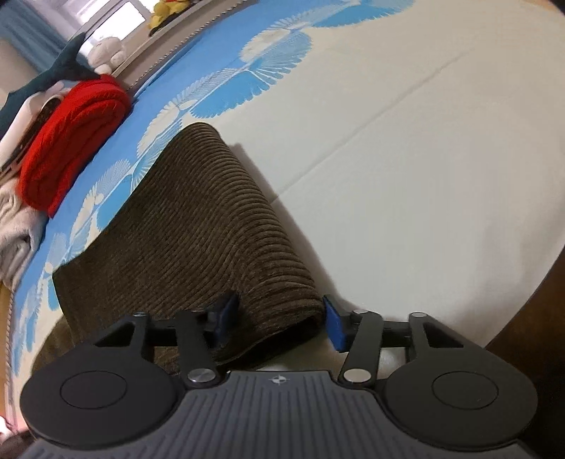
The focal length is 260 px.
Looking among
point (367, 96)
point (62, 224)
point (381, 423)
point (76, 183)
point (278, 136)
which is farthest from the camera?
point (76, 183)

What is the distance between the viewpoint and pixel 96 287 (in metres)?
0.265

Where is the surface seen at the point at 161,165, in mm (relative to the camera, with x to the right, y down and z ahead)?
(-133, -81, 266)

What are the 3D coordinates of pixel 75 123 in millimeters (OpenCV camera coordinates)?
(-693, -388, 626)

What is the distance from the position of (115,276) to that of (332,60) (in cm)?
41.4

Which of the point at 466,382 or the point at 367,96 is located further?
the point at 367,96

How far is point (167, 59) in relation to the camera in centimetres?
93.9

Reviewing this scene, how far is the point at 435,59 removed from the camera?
23.2cm

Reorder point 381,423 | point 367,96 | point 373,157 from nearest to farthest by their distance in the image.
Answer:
point 381,423 < point 373,157 < point 367,96

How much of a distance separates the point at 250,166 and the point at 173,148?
0.302 feet

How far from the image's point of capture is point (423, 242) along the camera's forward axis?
0.169m

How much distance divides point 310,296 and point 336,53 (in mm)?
381

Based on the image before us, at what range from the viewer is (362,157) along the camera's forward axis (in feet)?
0.736

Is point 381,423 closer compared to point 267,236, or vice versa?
point 381,423

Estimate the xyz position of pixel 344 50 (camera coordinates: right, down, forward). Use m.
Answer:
(0.100, -0.293, 0.327)

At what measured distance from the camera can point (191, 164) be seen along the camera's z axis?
0.240 metres

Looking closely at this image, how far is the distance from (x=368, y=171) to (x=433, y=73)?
169mm

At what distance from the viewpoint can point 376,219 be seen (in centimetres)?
19.4

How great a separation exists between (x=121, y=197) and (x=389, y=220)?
0.480 metres

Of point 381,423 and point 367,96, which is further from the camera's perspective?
point 367,96

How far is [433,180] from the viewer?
182 millimetres

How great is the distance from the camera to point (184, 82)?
598 mm

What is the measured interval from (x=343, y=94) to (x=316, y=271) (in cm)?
21.8
